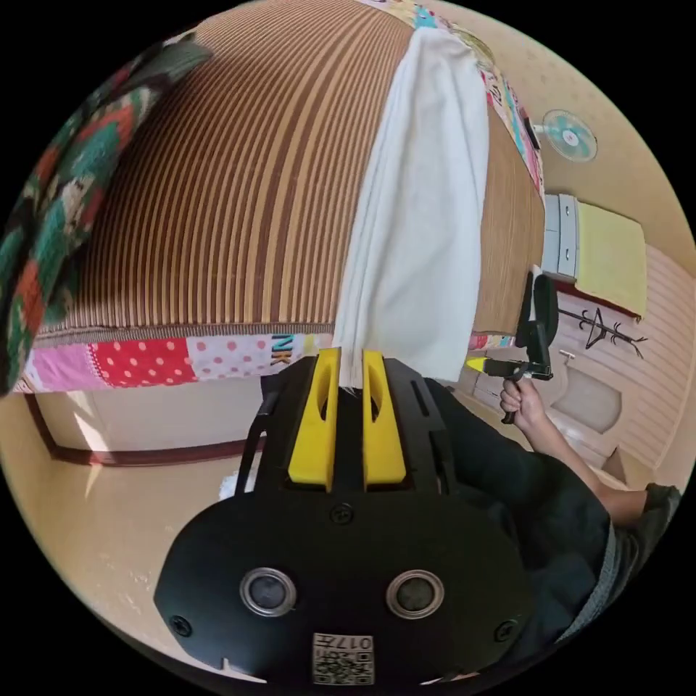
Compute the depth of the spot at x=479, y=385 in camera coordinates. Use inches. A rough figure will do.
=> 87 in
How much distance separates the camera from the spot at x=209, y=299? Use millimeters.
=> 183 mm
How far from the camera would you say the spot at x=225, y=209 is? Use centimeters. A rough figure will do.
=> 16 cm
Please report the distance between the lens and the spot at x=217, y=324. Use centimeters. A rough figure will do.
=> 19 cm
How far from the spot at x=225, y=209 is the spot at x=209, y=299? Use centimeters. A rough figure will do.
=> 10 cm
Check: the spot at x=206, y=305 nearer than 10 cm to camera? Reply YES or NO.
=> NO
